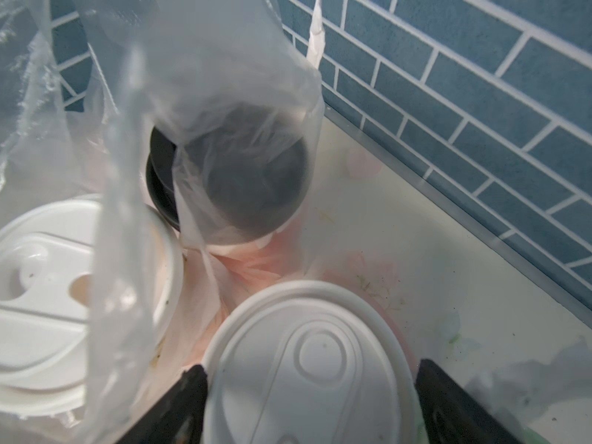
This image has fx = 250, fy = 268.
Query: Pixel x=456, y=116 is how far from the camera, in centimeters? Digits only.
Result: 27.9
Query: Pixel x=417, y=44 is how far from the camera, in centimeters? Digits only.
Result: 26.6
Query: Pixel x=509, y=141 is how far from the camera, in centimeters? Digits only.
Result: 25.3
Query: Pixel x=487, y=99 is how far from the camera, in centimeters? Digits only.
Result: 24.6
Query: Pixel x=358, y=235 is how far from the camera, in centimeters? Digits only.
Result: 31.3
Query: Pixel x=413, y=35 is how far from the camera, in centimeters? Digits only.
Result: 26.5
